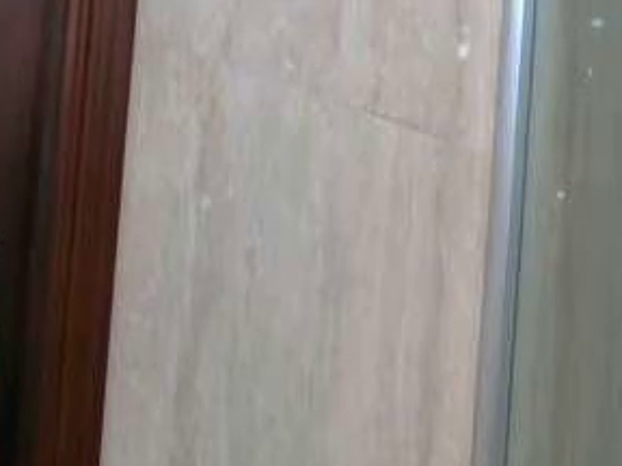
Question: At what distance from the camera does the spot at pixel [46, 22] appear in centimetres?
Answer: 83.4 centimeters

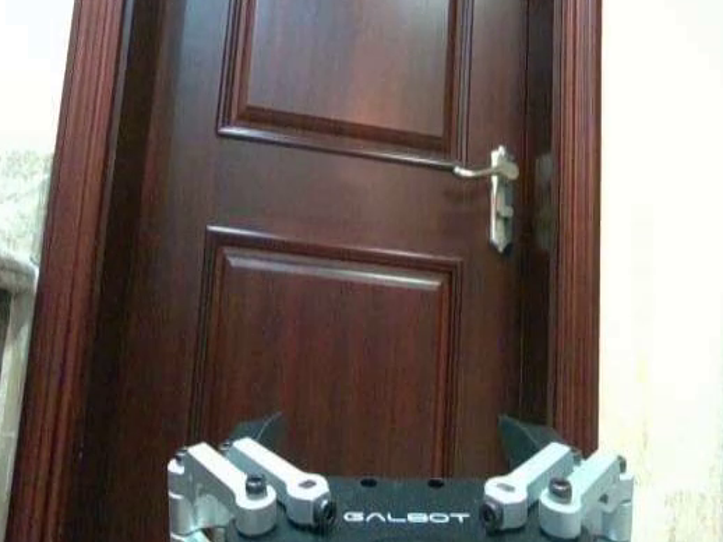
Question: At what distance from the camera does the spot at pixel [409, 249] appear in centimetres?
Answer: 81.0 centimeters

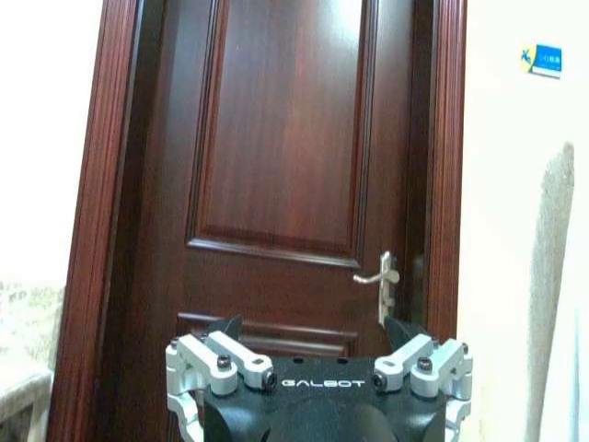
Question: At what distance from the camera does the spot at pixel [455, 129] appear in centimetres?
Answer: 71.5 centimeters

